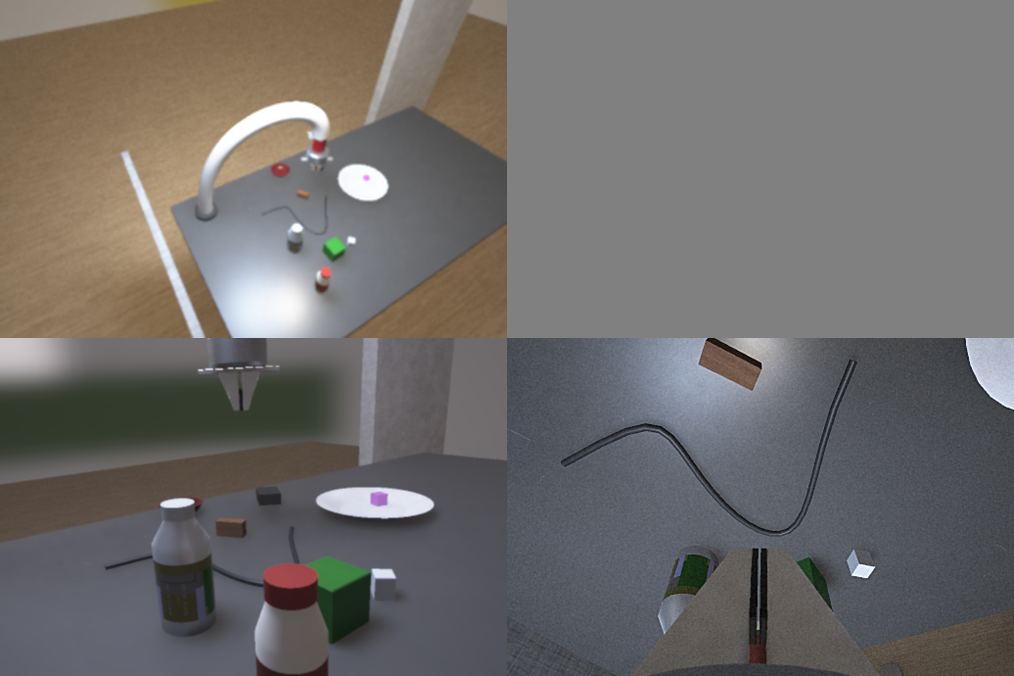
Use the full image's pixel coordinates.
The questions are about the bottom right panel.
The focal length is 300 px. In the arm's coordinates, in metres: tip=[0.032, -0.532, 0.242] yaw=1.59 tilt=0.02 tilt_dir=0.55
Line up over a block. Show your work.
Block: at (730, 362)
Spot straight below the gripper: (759, 401)
Offset right in the image ≈ -0.022 m
Offset up in the image ≈ 0.034 m
Image right, in the arm's axes = (cos(yaw), sin(yaw)) = (cos(1.59), sin(1.59)) = (-0.019, 1.000)
Image up, in the arm's axes = (-sin(yaw), cos(yaw)) = (-1.000, -0.019)
Move = offset right × image right + offset up × image up = -0.022 × (-0.019, 1.000) + 0.034 × (-1.000, -0.019) = (-0.034, -0.023) m
Goal = tip + move = (0.032, -0.532) + (-0.034, -0.023) = (-0.002, -0.555) m
Distance to move = √((-0.034)² + (-0.023)²) = 0.041 m
Lined up before the move (within 0.02 m)? 0.041 ≥ 0.02, so no
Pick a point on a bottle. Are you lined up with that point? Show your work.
Bottle: at (685, 581)
Spot straight below the gripper: (759, 401)
Offset right in the image ≈ -0.077 m
Offset up in the image ≈ -0.177 m
Image right, in the arm's axes = (cos(yaw), sin(yaw)) = (cos(1.59), sin(1.59)) = (-0.019, 1.000)
Image up, in the arm's axes = (-sin(yaw), cos(yaw)) = (-1.000, -0.019)
Move = offset right × image right + offset up × image up = -0.077 × (-0.019, 1.000) + (-0.177) × (-1.000, -0.019) = (0.178, -0.074) m
Goal = tip + move = (0.032, -0.532) + (0.178, -0.074) = (0.210, -0.606) m
Distance to move = √(0.178² + (-0.074)²) = 0.193 m
Lined up (within 0.02 m)? 0.193 ≥ 0.02, so no
